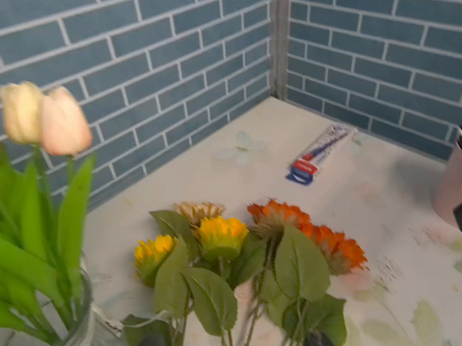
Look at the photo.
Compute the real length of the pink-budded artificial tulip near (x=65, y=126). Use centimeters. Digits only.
4.4

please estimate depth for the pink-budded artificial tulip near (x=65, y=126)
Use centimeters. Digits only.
22.6

